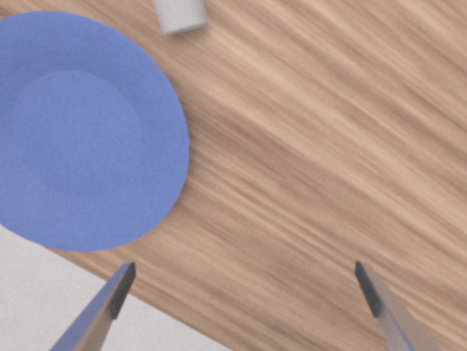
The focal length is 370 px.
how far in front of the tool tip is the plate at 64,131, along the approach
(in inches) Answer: 4.2 in
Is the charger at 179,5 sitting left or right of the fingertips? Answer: left
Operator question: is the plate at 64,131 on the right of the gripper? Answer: no
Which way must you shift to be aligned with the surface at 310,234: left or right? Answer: right
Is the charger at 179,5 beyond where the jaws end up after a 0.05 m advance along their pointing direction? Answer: yes
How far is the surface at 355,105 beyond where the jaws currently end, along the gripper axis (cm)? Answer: 10.6 cm
